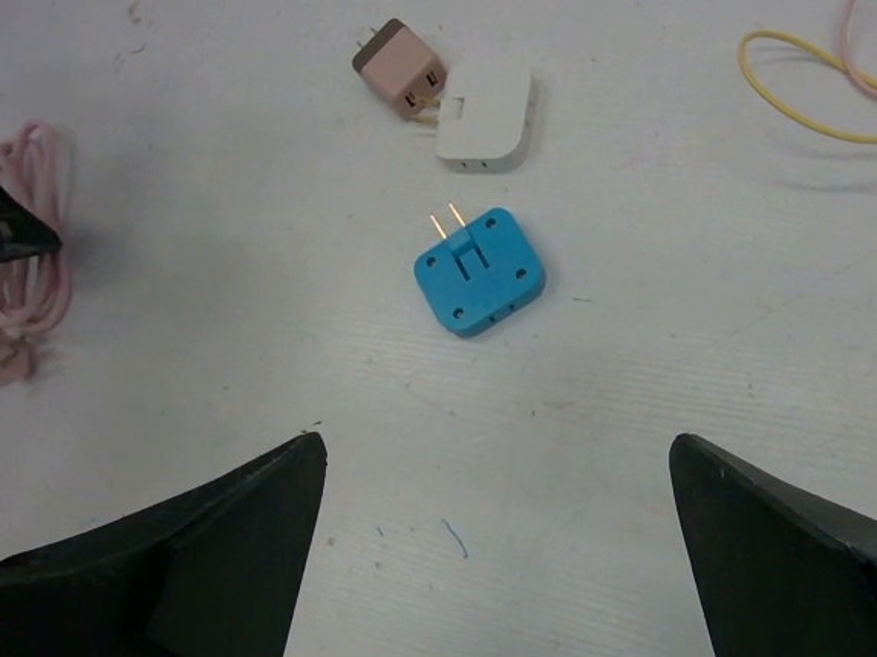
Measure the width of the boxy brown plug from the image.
2.0 inches wide.

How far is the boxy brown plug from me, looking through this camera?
Around 14.0 inches.

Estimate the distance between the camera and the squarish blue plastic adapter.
Depth: 12.9 inches.

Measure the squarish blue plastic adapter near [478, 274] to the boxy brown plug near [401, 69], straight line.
Close to 5.4 inches.

